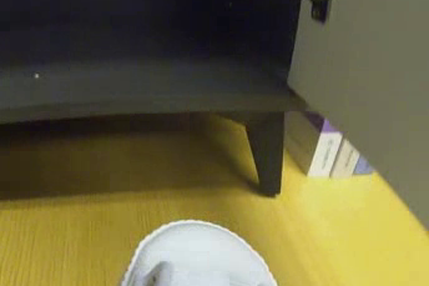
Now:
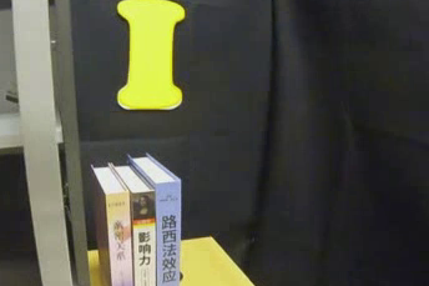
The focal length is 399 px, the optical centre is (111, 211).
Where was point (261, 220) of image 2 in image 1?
hidden
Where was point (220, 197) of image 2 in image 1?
hidden
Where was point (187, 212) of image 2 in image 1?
hidden
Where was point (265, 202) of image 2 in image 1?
hidden
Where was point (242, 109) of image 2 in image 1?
out of view
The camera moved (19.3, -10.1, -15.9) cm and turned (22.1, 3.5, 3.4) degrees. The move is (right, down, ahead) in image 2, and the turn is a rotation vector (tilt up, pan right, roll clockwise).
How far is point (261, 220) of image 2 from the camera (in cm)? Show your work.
In image 1: hidden, so can't triangulate
Depth ≈ 103.0 cm
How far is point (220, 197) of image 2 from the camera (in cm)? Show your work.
In image 1: hidden, so can't triangulate
Depth ≈ 97.6 cm
